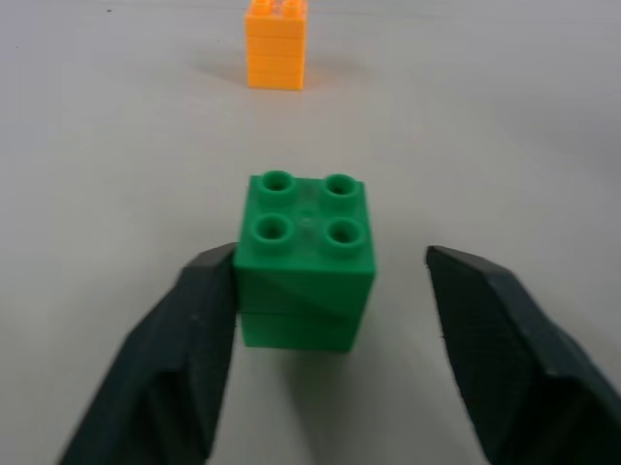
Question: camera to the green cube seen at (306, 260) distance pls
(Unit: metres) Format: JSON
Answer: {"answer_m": 0.082}

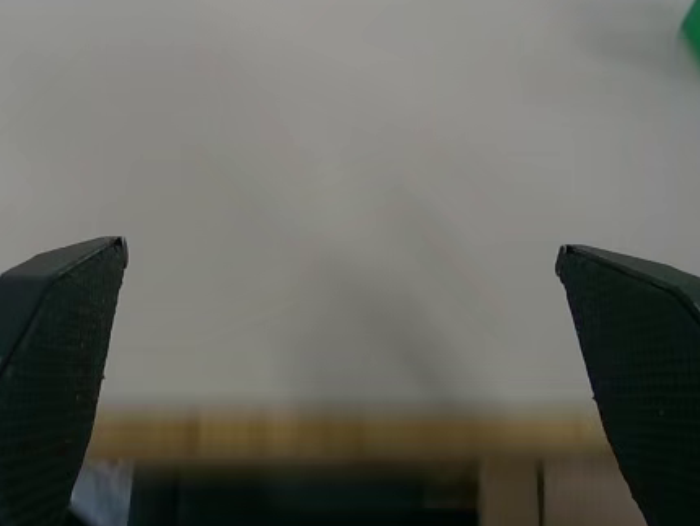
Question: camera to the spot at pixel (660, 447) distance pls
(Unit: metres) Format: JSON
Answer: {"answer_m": 0.080}

